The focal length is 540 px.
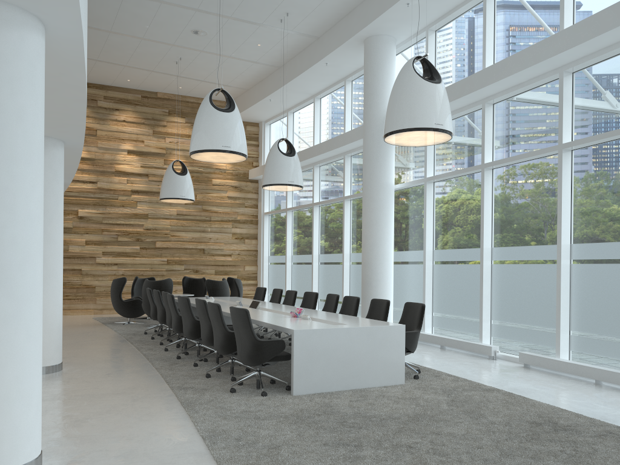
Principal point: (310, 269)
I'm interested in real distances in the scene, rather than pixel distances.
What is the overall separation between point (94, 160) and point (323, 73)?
723 centimetres

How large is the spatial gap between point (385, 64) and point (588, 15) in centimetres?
425

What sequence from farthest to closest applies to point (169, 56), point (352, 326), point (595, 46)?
point (169, 56) > point (595, 46) > point (352, 326)

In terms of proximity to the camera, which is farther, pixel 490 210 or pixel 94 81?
pixel 94 81

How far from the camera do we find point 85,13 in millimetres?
4474

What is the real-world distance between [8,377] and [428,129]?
16.7 feet

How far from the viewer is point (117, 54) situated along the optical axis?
527 inches

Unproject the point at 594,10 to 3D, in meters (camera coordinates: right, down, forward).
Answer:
(3.83, -3.49, 7.24)

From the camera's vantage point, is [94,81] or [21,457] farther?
[94,81]

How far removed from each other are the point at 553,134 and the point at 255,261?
11.2m

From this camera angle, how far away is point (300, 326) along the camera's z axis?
6245 millimetres

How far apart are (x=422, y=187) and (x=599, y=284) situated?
14.4 ft

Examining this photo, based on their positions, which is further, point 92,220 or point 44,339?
point 92,220

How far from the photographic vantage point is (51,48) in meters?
4.16

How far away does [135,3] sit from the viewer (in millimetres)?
10808

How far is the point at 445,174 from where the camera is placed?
9893 millimetres

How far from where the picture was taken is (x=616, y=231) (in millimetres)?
6910

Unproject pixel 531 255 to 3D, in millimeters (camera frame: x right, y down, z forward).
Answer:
(3393, -213, 8232)

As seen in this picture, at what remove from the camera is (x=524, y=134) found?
8379 mm

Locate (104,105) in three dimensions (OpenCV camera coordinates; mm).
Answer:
(-5984, -4776, 15632)

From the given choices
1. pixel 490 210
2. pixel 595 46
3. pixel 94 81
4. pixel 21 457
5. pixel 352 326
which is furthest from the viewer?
pixel 94 81

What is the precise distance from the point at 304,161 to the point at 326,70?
2.50 meters

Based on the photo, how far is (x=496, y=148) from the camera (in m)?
8.95
